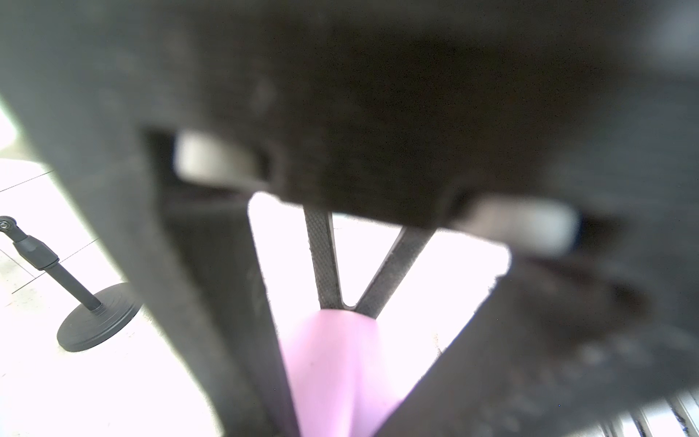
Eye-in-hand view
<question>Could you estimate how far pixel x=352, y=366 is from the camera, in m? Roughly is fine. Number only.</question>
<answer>0.07</answer>
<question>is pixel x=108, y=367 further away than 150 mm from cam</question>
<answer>Yes</answer>
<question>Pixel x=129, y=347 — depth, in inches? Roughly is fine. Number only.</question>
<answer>14</answer>
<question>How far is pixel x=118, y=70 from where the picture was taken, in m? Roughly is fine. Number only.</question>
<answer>0.02</answer>
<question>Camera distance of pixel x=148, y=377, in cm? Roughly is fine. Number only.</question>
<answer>31</answer>
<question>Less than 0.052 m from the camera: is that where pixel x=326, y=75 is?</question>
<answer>Yes</answer>
